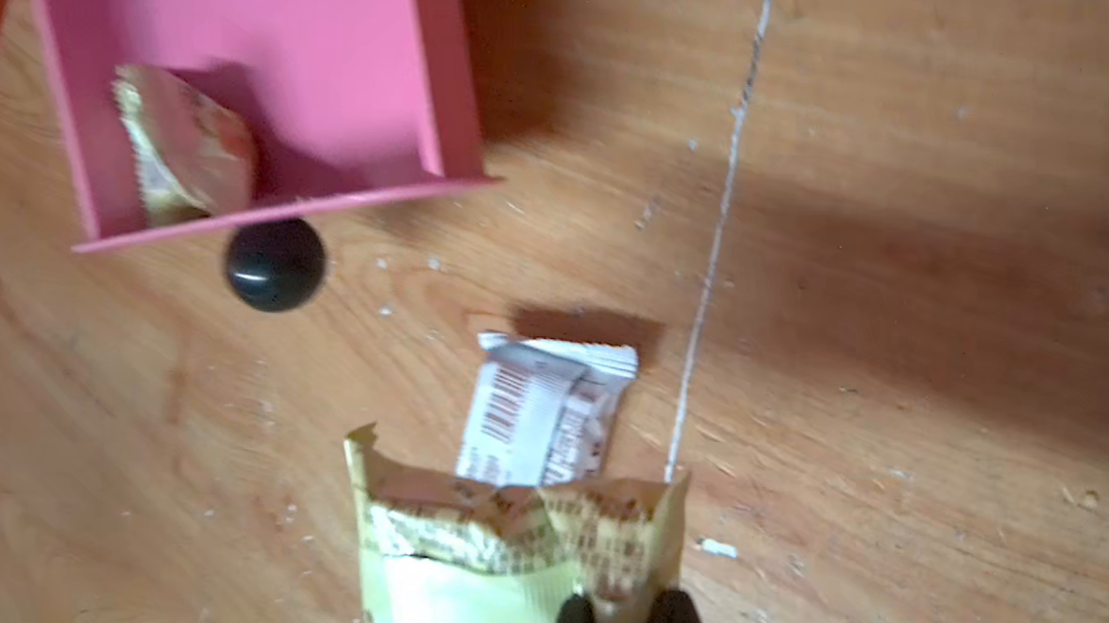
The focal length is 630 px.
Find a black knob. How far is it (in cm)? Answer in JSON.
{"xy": [277, 253], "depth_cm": 20.1}
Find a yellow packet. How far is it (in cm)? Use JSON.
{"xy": [478, 556], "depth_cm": 9.8}
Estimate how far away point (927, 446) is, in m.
0.155
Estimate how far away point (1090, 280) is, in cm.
14.5
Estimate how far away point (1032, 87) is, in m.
0.156
